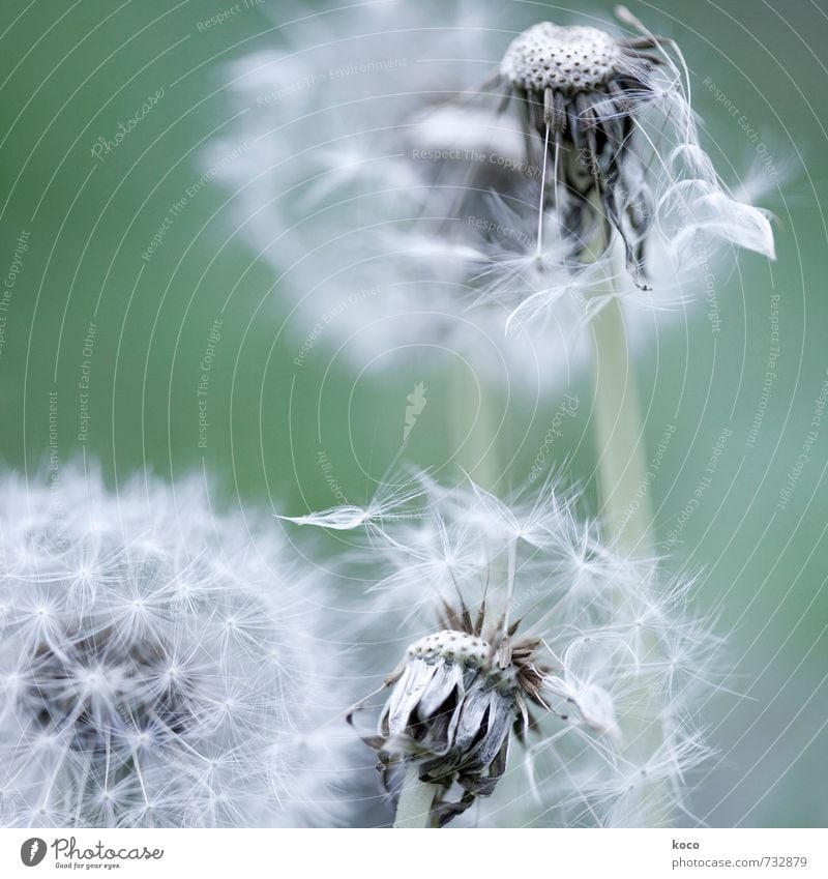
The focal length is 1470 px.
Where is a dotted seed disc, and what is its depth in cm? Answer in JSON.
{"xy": [560, 58], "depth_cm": 12.7}
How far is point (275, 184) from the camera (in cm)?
13.0
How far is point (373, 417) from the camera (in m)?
0.129
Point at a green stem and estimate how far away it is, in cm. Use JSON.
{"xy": [625, 509], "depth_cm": 13.0}
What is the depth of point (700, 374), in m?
0.132
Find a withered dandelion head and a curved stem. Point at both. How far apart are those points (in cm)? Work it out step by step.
Withered dandelion head: at (618, 138), depth ≈ 12.9 cm
Curved stem: at (415, 800), depth ≈ 12.4 cm
Offset in the image plane ≈ 6.0 cm
Depth offset = 12.9 - 12.4 = 0.5 cm
Straight-line distance = √(offset in the image plane² + depth offset²) = √(6.0² + 0.5²) = 6.0 cm
